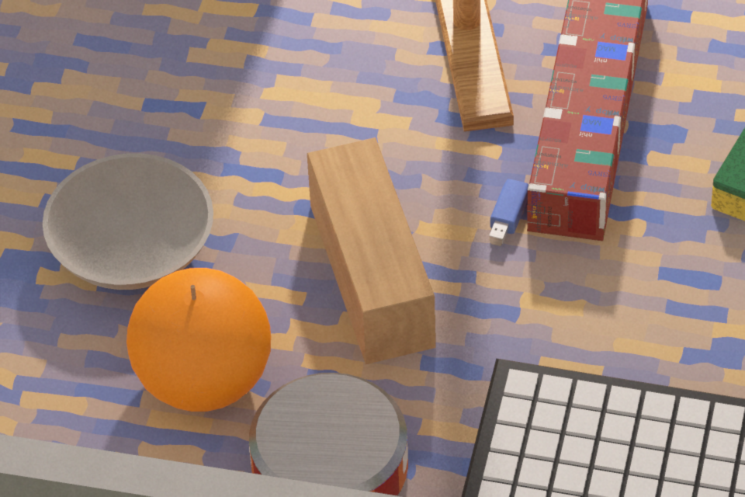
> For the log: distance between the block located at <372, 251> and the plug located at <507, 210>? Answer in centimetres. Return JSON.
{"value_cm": 10}
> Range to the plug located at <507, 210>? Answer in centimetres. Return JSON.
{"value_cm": 174}
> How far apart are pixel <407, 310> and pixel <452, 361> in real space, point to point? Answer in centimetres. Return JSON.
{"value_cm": 5}
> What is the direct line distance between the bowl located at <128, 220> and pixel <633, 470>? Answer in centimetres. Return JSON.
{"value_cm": 34}
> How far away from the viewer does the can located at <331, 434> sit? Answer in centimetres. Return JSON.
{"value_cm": 162}
